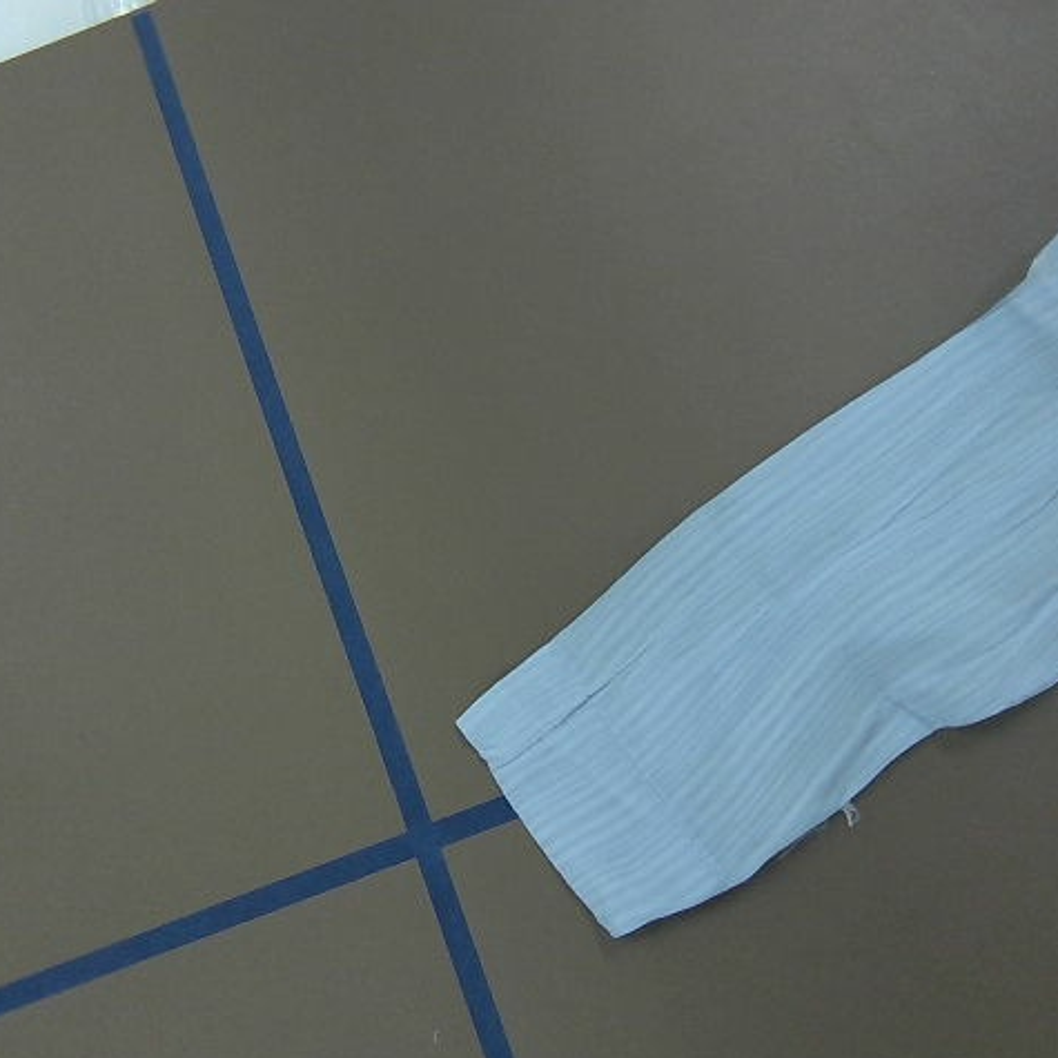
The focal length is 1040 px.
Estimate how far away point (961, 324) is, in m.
0.420
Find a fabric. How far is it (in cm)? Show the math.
Pixel: (965, 535)
Edge pixels: (813, 429), (1026, 695)
Span in the image = sqrt((1026 - 813)**2 + (695 - 429)**2) = 341 px
Real span ~ 12.7 cm
Depth = focal length * real span / span in the image = 1040 * 12.7 / 341 = 38.7 cm
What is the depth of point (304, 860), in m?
0.397
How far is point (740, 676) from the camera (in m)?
0.396
